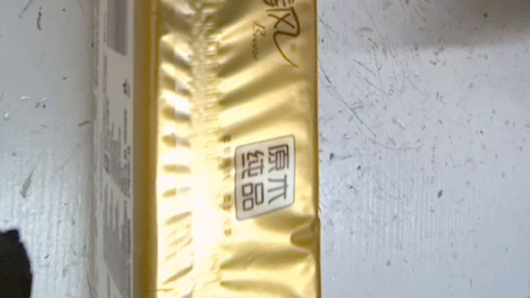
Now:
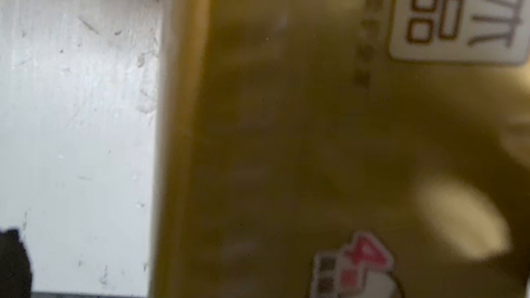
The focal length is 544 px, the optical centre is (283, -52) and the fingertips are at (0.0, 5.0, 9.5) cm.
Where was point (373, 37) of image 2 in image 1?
[229, 213]
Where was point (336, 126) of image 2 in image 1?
[221, 259]
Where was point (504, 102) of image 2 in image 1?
[287, 224]
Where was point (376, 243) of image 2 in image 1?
out of view
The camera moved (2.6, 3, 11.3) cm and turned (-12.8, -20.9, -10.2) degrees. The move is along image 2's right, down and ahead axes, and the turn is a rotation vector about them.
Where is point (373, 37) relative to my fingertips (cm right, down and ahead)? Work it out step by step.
In image 1: (229, 213)
Lens distortion: small, but non-square pixels can throw off triangulation
Depth by eye: about 8.0 cm
Right of the camera = (x - centre x) * depth / focal length = (373 - 283) * 8.0 / 544 = 1.3 cm
Down from the camera = (y - centre y) * depth / focal length = (37 - (-52)) * 8.0 / 544 = 1.3 cm
From the fingertips = (right, down, depth) - fingertips = (1.3, 1.3, 8.0) - (0.0, 5.0, 9.5) = (1.3, -3.7, -1.5) cm
Would closing now pinch that exact spot? no
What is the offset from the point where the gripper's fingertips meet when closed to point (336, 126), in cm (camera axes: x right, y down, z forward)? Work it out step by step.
In image 1: (221, 259)
Lens distortion: small, but non-square pixels can throw off triangulation
Depth by eye: about 8.3 cm
Right of the camera: about 0.8 cm
Down from the camera: about 2.5 cm
From the fingertips = (right, down, depth) - fingertips = (0.8, 2.5, 8.3) - (0.0, 5.0, 9.5) = (0.8, -2.5, -1.2) cm
Would closing now pinch that exact spot? no
